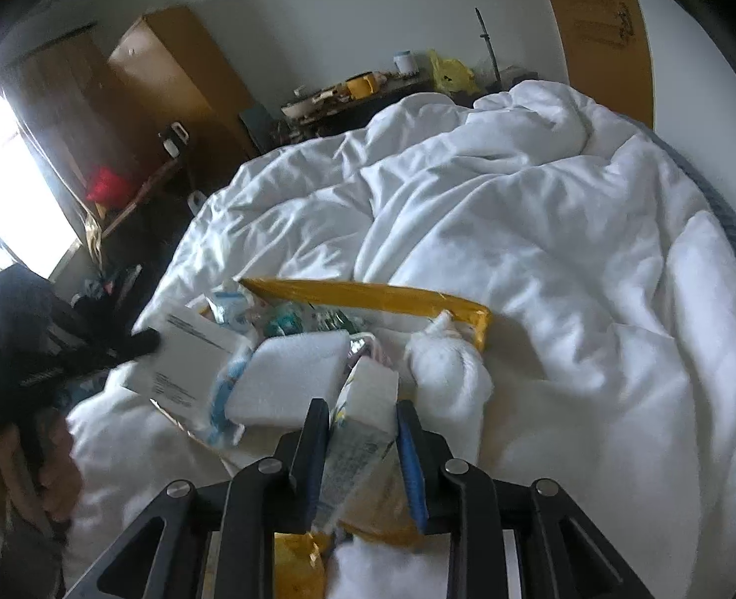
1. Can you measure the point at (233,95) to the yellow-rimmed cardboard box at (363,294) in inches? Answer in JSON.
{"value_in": 88}
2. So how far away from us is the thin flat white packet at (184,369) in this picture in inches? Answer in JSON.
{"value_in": 7}
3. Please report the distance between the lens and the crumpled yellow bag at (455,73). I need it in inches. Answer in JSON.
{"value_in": 50}
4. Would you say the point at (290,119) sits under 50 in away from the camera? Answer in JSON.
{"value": false}
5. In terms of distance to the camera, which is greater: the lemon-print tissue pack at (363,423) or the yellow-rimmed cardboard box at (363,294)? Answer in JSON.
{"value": "yellow-rimmed cardboard box"}
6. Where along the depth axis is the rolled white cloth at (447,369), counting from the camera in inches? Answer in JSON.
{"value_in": 6}
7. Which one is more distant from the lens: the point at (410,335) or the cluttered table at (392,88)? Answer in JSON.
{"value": "cluttered table at (392,88)"}
